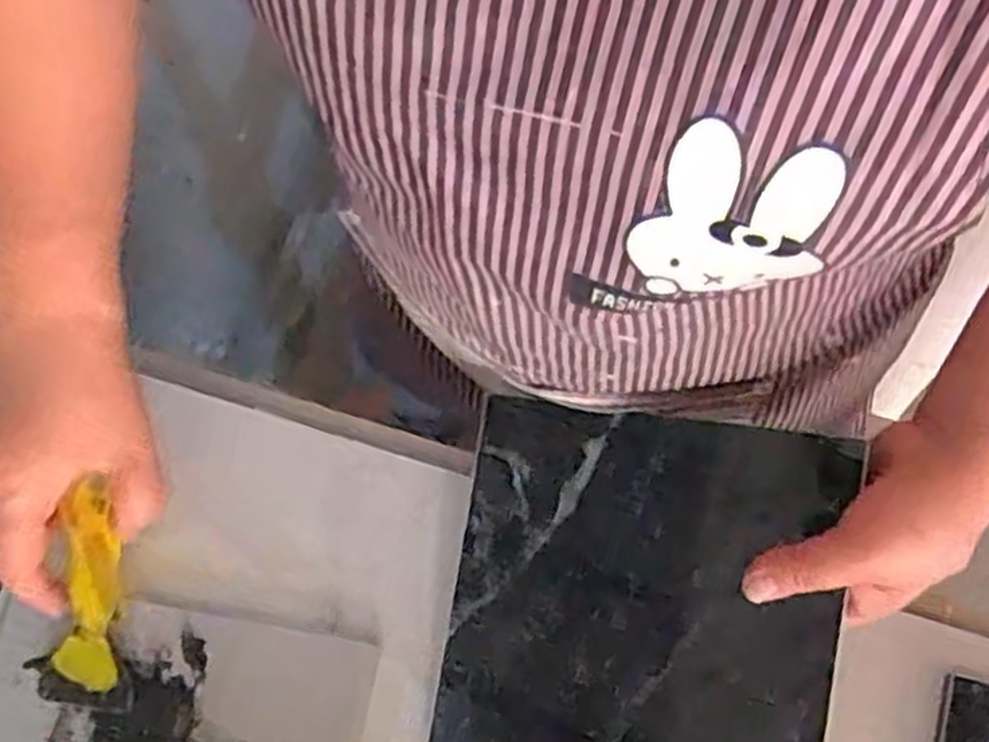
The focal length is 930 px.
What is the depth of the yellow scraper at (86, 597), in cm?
47.3
